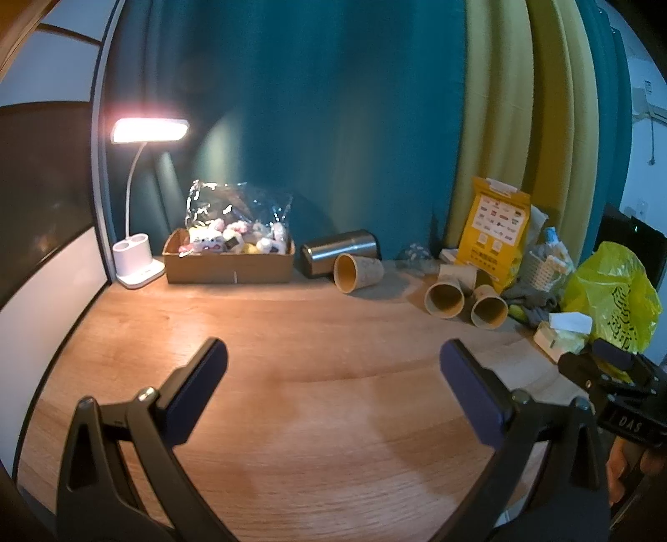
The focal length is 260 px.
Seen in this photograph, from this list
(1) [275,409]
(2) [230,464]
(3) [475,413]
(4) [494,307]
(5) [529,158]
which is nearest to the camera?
(3) [475,413]

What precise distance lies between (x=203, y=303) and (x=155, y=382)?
180 mm

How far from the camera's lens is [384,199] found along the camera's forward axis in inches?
22.95

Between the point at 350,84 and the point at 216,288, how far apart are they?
1.611ft

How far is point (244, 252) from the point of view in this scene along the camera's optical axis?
0.441 metres

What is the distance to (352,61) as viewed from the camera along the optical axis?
397mm

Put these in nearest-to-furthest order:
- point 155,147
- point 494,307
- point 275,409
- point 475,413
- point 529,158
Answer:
point 475,413
point 275,409
point 155,147
point 494,307
point 529,158

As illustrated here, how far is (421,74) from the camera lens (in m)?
0.431

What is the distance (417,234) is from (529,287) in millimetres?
323

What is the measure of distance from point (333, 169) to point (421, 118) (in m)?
0.249

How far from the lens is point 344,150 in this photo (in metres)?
0.506

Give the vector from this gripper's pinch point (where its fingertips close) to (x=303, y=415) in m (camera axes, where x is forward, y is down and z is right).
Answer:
(0.122, 0.128, -0.032)

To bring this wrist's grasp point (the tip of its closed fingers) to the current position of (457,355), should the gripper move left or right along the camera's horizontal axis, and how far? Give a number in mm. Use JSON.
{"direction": "right", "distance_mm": 55}

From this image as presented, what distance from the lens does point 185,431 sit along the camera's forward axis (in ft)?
0.219

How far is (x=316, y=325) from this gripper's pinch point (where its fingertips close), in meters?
0.274

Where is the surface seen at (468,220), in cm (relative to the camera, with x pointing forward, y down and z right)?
(54.5, -11.9, 32.9)

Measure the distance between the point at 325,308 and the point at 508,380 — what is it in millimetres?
339

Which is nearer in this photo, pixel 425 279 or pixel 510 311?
pixel 510 311

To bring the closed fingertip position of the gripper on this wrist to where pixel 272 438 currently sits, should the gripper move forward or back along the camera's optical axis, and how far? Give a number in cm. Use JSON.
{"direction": "forward", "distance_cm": 8.9}

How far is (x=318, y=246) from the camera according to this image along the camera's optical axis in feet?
1.679

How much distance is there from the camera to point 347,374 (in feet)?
1.035

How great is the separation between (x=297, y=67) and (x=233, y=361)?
20.86 inches

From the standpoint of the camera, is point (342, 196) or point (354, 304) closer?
point (354, 304)

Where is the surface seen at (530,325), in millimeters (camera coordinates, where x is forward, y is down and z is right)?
(411, 118, 421)

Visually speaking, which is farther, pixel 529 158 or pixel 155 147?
pixel 529 158

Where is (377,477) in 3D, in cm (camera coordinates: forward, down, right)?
(18.9, 20.6, 4.5)

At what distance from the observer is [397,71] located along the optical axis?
1.382 ft
